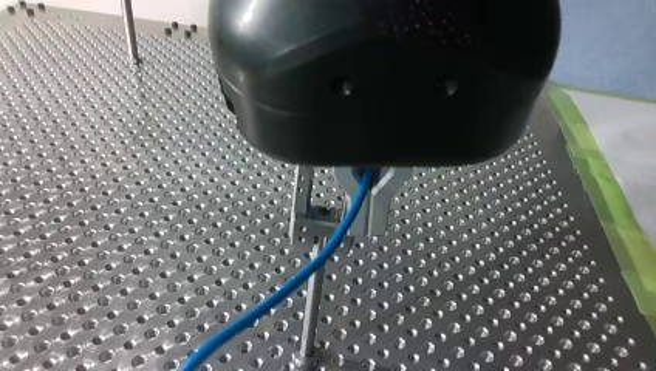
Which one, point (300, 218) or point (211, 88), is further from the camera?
point (211, 88)

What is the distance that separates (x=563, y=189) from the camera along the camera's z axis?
493 mm

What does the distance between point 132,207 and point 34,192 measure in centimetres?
8.3

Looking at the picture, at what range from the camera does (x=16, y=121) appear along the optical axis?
1.559ft

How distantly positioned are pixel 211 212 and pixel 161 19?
47.9cm

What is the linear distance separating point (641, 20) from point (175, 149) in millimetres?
696

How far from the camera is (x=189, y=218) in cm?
39.2

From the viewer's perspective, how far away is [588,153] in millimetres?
560

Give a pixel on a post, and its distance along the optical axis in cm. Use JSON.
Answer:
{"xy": [310, 309], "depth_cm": 26.9}

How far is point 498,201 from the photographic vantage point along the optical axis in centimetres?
46.2

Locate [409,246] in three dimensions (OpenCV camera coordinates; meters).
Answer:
(0.064, 0.039, 0.395)

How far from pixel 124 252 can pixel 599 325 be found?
0.36m

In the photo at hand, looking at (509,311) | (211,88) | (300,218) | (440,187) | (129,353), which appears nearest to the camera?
(300,218)

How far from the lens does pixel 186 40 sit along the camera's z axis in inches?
27.15

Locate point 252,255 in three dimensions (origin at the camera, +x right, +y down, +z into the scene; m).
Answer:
(-0.063, 0.043, 0.366)

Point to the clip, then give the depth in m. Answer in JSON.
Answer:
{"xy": [321, 224], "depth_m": 0.222}

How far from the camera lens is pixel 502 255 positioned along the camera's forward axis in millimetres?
400

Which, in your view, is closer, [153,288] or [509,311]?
[153,288]

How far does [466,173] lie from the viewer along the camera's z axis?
0.49 metres
